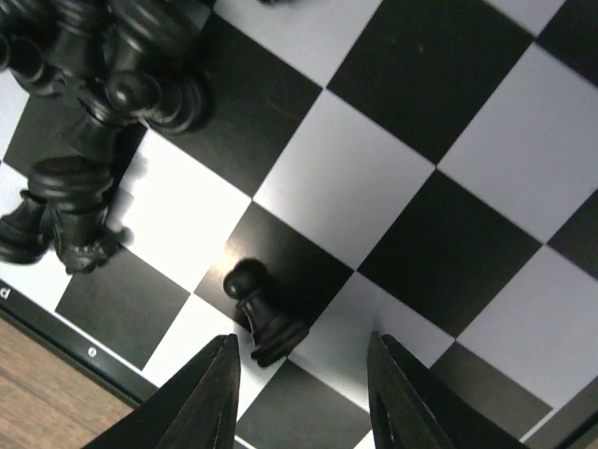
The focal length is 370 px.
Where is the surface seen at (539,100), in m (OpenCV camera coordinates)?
(0.053, -0.027, 0.079)

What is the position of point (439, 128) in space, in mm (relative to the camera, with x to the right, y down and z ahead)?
(32, -22, 82)

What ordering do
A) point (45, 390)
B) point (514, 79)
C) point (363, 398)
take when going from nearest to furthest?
point (514, 79)
point (363, 398)
point (45, 390)

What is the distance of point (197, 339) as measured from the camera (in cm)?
10.3

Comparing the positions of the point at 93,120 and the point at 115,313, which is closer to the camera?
the point at 93,120

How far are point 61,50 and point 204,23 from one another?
0.102 feet

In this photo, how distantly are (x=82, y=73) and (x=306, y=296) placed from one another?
0.07 meters

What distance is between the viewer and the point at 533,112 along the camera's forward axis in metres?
0.08

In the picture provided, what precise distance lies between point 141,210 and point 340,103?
5.8 centimetres

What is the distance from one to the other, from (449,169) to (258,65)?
51 mm

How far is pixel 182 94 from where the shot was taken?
8.1 centimetres

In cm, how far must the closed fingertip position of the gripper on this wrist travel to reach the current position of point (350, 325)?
1.5

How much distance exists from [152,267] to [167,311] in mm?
14

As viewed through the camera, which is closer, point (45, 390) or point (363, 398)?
point (363, 398)

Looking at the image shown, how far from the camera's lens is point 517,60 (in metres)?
0.08

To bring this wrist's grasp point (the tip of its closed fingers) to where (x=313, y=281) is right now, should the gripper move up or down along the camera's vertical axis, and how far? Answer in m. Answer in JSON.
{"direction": "up", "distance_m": 0.020}

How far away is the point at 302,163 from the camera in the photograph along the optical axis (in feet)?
0.29

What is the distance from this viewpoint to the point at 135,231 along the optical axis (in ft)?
0.32

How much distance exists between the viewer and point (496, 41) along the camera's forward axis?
77 mm

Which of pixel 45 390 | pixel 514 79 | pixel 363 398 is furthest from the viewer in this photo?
pixel 45 390

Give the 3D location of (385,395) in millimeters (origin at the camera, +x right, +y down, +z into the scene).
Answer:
(20, 38, 80)

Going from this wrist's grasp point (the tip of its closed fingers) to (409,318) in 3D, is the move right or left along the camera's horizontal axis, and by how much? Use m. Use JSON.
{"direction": "right", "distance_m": 0.027}

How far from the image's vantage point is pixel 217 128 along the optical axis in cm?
8.9

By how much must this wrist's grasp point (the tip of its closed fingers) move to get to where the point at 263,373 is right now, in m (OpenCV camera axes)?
(-0.011, 0.008, 0.008)

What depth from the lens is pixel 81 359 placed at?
11.0cm

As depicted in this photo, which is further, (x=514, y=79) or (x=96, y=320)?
(x=96, y=320)

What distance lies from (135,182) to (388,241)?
0.219 feet
